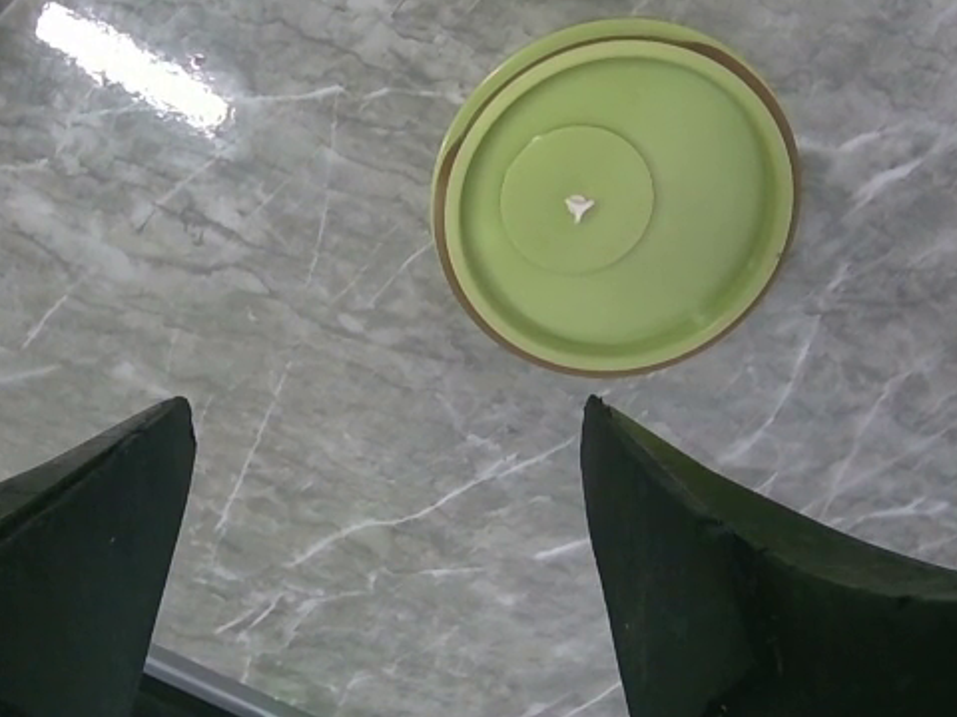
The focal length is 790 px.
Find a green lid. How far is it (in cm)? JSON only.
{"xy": [615, 188], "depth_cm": 24.1}
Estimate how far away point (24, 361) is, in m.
0.302
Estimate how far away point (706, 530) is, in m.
0.085
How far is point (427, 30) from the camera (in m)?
0.239
